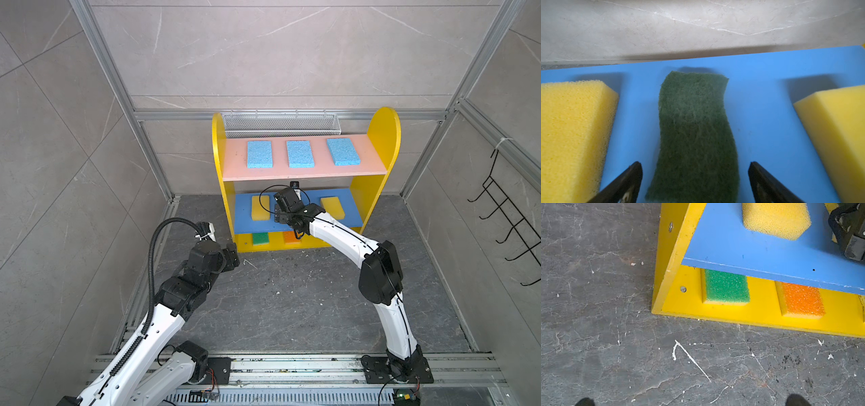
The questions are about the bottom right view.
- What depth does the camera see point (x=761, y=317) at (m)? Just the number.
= 0.397
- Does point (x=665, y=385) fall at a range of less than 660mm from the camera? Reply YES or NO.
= YES
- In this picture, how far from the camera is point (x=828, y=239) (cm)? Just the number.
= 31.0
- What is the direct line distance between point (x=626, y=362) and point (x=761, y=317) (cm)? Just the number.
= 20.9
